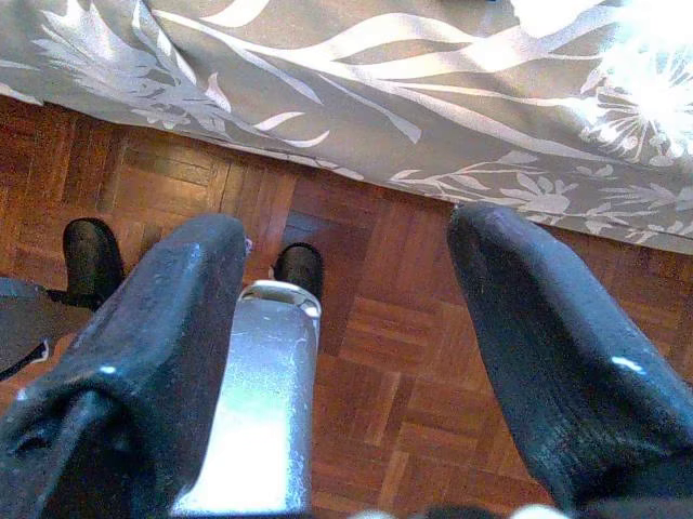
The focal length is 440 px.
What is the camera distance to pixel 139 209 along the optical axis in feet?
2.149

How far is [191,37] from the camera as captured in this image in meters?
0.253

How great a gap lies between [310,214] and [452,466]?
1.585ft

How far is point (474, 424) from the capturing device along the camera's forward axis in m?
0.719

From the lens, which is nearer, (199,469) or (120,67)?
(199,469)

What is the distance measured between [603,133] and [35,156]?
0.725 m

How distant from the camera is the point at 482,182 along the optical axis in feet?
1.418

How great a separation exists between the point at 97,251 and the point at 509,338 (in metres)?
0.678

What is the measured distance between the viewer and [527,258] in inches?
2.79

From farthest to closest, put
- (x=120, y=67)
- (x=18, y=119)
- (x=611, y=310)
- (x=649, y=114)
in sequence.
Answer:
(x=18, y=119)
(x=120, y=67)
(x=649, y=114)
(x=611, y=310)

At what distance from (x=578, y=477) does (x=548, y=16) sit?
0.222 meters

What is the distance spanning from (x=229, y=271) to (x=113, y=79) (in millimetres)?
323

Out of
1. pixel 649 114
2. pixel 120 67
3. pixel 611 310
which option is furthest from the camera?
pixel 120 67

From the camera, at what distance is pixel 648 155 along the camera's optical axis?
274 millimetres

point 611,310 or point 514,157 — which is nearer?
point 611,310

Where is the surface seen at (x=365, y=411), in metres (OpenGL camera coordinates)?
(0.034, -0.255, -0.717)

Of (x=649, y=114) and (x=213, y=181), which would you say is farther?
(x=213, y=181)

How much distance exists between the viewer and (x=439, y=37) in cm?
22.7

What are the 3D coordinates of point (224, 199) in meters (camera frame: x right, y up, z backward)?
(-0.180, 0.085, -0.656)

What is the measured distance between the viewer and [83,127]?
634 millimetres

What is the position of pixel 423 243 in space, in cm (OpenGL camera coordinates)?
(12.2, 1.9, -67.1)

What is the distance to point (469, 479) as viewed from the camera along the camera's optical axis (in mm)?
734

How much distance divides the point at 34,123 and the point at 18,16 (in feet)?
1.443
